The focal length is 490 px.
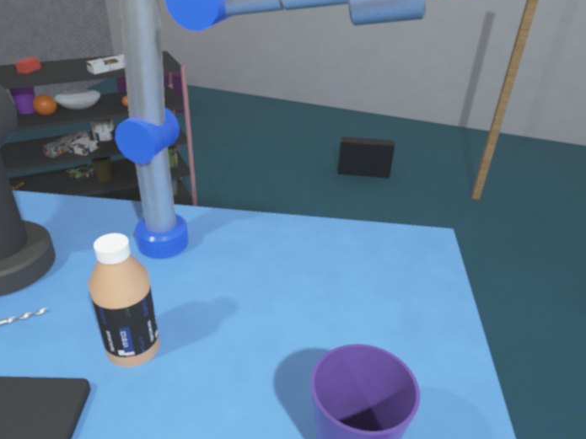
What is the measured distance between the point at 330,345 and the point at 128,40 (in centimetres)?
38.6

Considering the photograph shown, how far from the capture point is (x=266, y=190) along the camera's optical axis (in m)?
2.68

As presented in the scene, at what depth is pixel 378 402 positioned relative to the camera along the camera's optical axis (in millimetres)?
429

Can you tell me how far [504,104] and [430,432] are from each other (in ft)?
7.41

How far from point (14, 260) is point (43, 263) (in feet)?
0.11

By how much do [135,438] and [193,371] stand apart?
0.09 meters

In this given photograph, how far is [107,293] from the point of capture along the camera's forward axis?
17.59 inches

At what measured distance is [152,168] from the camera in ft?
1.93

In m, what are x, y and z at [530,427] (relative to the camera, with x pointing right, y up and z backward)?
(0.742, -0.650, -1.522)

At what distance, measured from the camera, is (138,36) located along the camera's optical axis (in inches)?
19.74

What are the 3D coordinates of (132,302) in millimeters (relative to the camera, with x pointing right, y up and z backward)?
(-151, -79, -459)

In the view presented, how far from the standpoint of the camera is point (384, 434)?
13.57 inches

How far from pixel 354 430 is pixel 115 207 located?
1.771 feet

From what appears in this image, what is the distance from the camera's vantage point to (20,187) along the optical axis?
1991 millimetres

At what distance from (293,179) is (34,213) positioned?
2.11 metres

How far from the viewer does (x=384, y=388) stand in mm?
419

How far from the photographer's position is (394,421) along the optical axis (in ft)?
1.35

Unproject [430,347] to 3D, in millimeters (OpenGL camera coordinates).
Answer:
(152, -142, -539)
